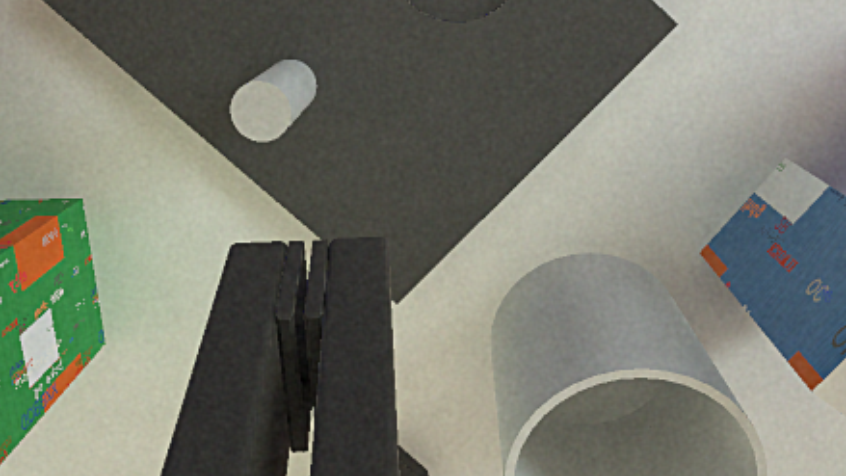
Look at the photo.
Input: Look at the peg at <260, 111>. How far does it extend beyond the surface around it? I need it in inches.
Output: 2.2
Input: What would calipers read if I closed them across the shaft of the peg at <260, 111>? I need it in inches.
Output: 0.8
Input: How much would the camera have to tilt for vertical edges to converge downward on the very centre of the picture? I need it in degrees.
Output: 19
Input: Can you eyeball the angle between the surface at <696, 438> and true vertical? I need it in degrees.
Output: 0
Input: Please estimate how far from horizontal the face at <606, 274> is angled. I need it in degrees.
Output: 90
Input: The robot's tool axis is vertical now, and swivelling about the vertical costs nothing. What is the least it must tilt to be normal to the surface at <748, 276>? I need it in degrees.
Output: 90
